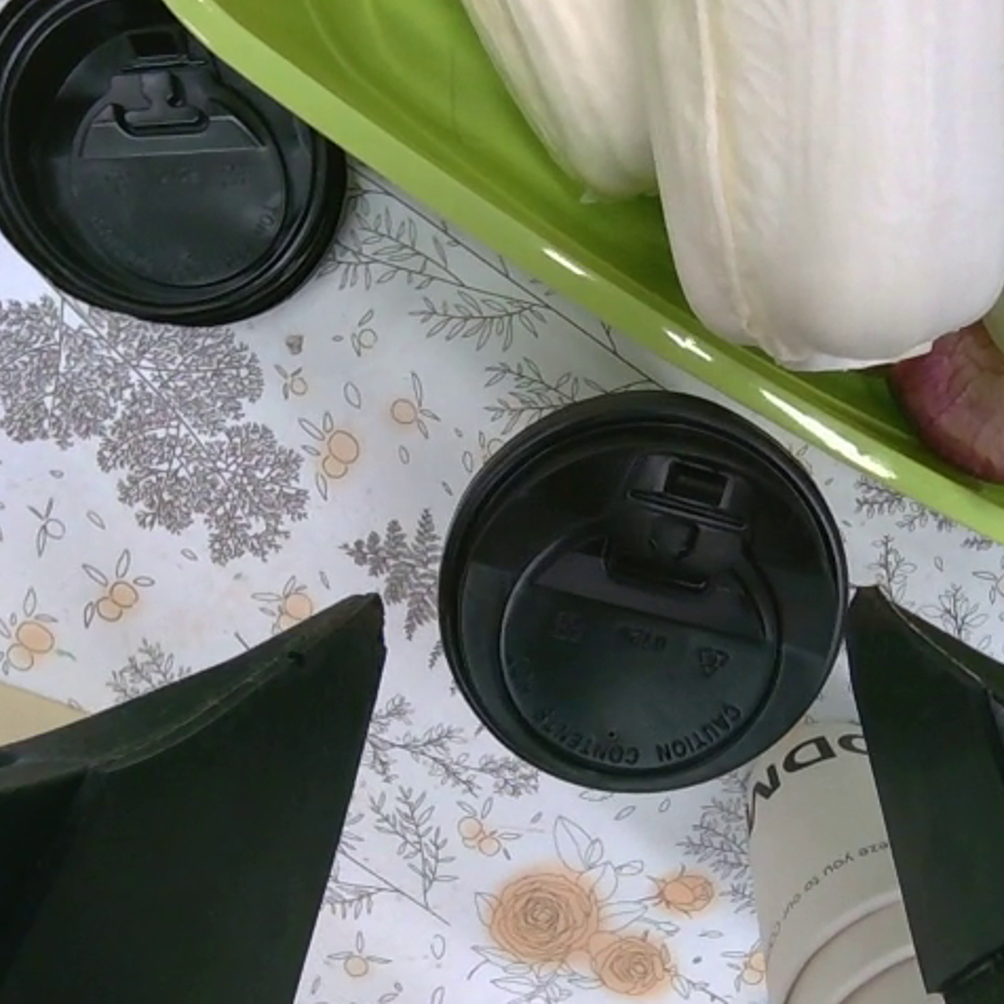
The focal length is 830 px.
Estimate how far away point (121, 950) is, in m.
0.073
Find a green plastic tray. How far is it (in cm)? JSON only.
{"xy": [384, 70], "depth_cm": 24.8}
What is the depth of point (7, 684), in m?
0.295
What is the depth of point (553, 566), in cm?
17.0
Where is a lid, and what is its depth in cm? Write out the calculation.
Location: (644, 581)
Edge pixels: (643, 393), (643, 789)
Size in pixels = 789 − 393 = 396 px
True size ≈ 8.6 cm
Distance = focal length × true size / size in pixels = 830 × 8.6 / 396 = 18.0 cm
